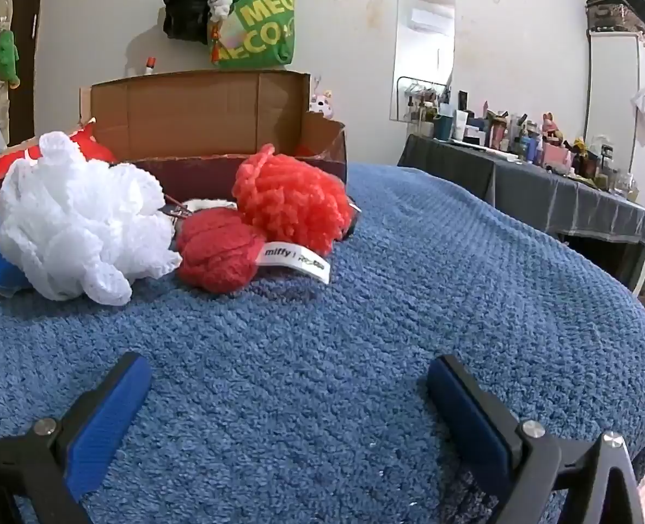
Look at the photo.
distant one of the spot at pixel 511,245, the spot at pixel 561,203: The spot at pixel 561,203.
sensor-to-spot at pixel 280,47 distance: 1071 millimeters.
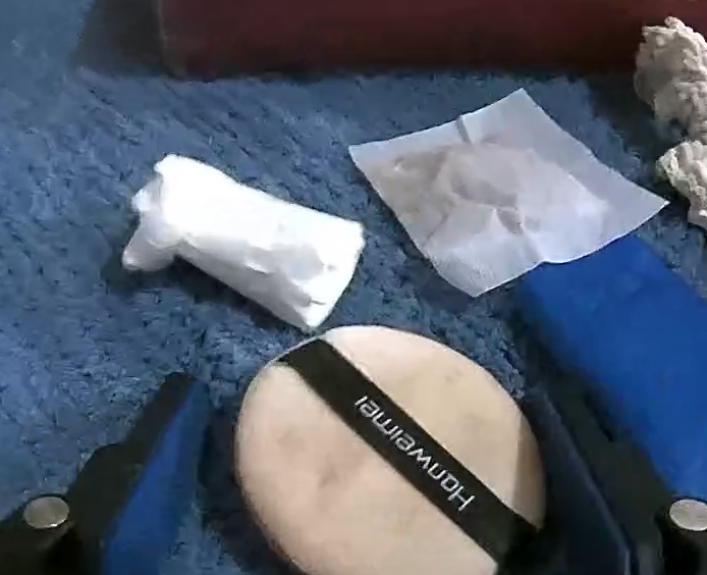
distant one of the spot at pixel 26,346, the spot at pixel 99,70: The spot at pixel 99,70.
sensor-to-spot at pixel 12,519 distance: 73 millimeters.
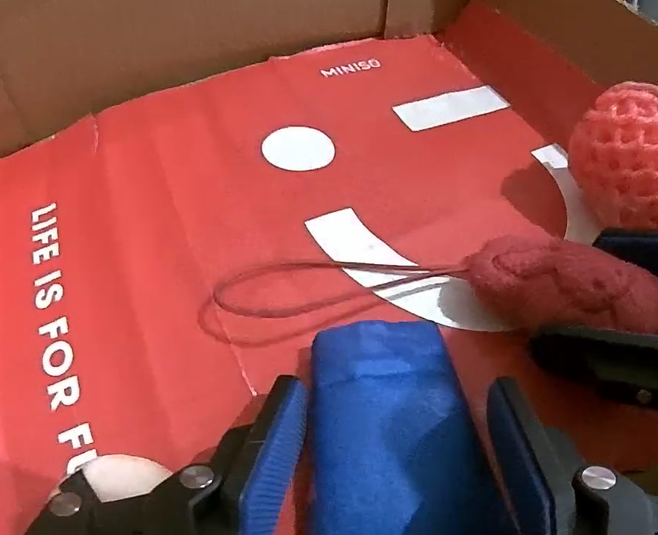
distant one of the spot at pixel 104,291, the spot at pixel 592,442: The spot at pixel 104,291.
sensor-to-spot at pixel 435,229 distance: 172 millimeters.
